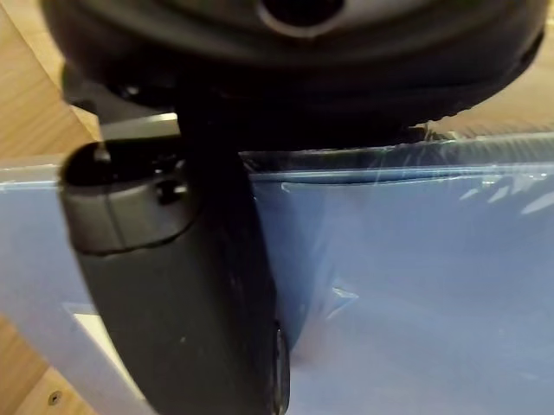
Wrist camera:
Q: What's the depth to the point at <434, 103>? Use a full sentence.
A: In this image, the depth of the point at <434, 103> is roughly 6.0 cm.
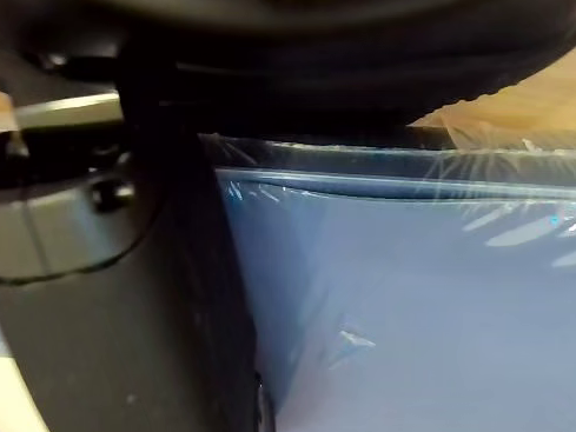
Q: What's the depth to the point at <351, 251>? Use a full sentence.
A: In this image, the depth of the point at <351, 251> is roughly 8.0 cm.
